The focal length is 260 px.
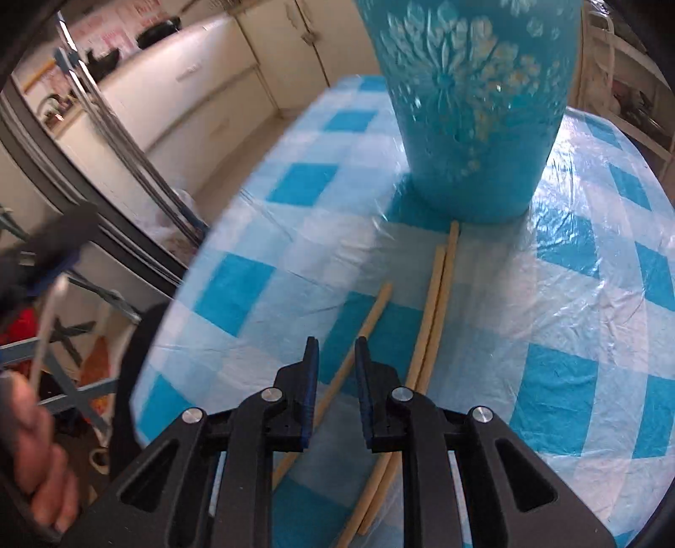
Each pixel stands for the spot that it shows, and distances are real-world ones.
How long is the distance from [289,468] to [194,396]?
84mm

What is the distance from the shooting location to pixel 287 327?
6.31 inches

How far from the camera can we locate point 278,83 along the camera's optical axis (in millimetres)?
1024

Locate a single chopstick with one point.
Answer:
[363,329]

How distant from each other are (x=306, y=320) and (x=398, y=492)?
11.5 cm

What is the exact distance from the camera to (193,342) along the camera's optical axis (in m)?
0.171

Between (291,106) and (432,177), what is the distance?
1389 mm

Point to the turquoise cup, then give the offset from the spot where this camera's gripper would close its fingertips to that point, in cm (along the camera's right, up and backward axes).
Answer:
[473, 110], offset (5.7, 11.0, 4.8)

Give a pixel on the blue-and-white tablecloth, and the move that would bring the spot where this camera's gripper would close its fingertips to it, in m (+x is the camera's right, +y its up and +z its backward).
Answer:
(262,236), offset (-0.062, 0.074, -0.076)

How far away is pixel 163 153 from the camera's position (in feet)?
2.487

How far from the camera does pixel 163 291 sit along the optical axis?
0.377 meters

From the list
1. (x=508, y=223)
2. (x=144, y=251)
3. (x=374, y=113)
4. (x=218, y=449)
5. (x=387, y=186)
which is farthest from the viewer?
(x=144, y=251)

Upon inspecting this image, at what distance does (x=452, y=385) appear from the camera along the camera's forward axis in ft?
0.388

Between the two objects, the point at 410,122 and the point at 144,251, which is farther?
the point at 144,251

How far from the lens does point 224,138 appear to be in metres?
1.010

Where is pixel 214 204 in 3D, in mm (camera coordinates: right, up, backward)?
(-554, 353, -1046)

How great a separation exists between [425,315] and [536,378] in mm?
78

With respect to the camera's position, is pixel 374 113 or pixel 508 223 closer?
pixel 508 223

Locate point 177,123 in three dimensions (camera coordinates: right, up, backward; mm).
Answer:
(-641, 638, -751)

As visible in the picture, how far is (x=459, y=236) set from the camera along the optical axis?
0.516 feet
